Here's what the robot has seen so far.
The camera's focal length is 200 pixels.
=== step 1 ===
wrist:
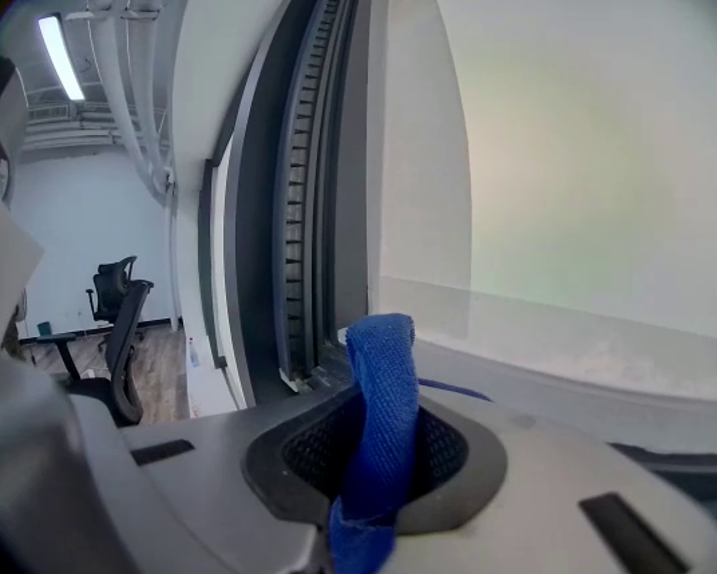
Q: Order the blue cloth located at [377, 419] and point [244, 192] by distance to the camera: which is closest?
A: the blue cloth located at [377, 419]
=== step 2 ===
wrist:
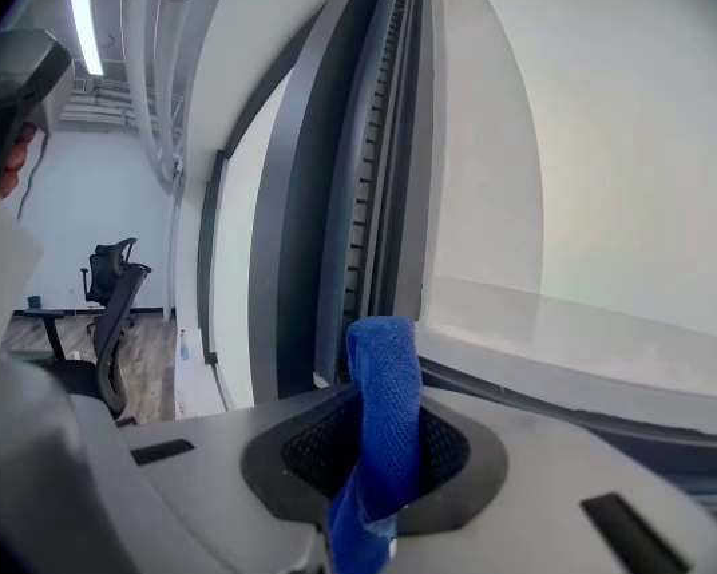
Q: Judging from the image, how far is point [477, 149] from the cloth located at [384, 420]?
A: 8.0 inches
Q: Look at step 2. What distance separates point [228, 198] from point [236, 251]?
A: 22.4 inches
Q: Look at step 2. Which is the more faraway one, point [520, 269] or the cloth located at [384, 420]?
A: point [520, 269]
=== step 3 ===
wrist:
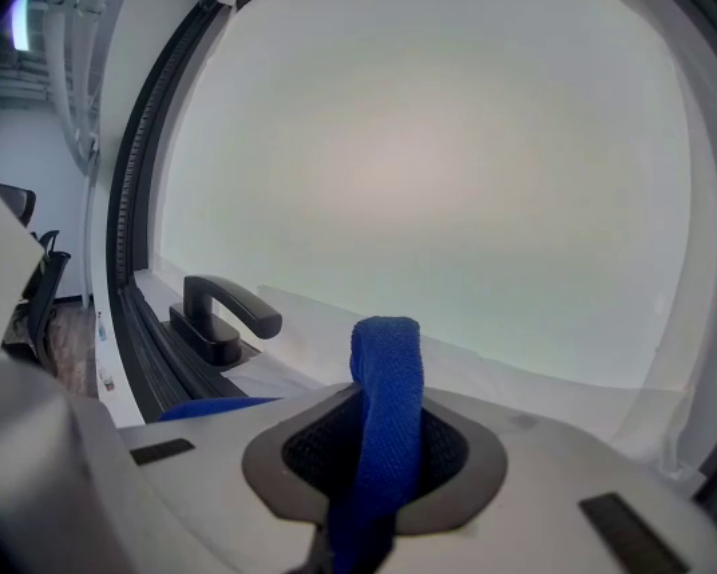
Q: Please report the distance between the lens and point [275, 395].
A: 4.8 inches
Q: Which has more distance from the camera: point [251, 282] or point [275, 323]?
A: point [251, 282]
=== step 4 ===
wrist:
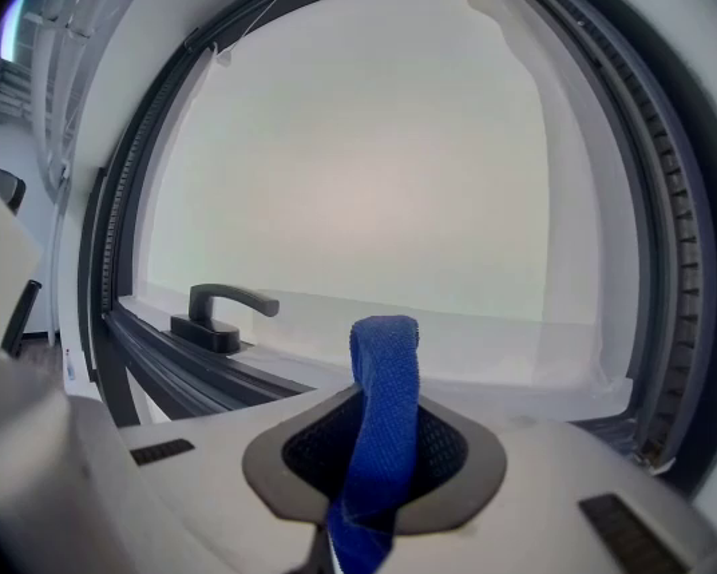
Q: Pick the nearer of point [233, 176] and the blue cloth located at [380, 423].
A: the blue cloth located at [380, 423]
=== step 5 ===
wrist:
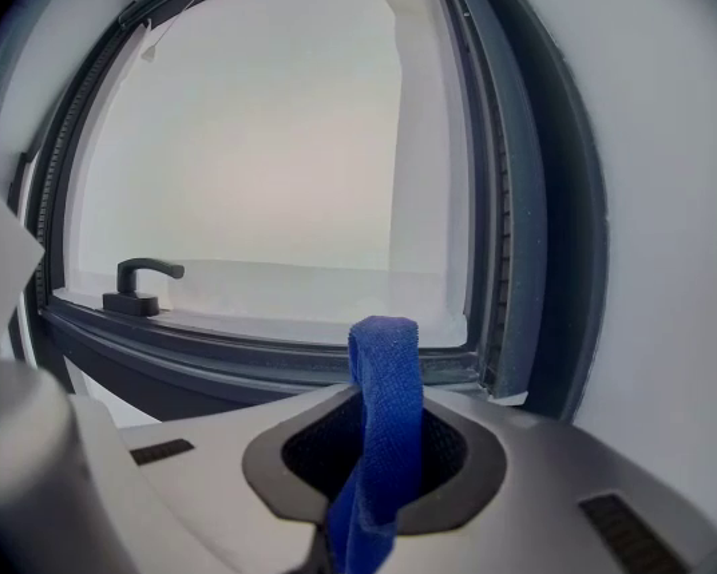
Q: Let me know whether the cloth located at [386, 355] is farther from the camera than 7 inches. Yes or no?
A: no
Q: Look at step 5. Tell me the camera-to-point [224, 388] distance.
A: 4.9 inches
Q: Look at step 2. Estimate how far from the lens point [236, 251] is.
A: 32.6 inches
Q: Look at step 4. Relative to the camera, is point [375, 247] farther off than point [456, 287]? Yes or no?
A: yes
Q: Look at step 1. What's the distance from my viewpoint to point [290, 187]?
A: 5.6 inches
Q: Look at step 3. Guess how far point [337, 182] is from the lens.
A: 4.6 inches
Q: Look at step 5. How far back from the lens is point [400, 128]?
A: 6.5 inches
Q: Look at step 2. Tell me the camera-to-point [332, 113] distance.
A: 4.9 inches
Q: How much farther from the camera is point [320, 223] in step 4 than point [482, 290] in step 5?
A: 1.8 inches
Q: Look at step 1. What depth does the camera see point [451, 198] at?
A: 5.2 inches
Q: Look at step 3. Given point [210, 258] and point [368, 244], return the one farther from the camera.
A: point [210, 258]
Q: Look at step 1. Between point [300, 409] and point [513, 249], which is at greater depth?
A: point [513, 249]
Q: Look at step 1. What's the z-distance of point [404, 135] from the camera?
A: 6.0 inches
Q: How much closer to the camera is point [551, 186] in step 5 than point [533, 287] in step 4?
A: 1.0 inches
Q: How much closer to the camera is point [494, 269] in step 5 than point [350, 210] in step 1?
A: 1.8 inches
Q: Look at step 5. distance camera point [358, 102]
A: 6.6 inches
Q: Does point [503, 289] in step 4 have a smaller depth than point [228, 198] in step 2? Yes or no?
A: yes
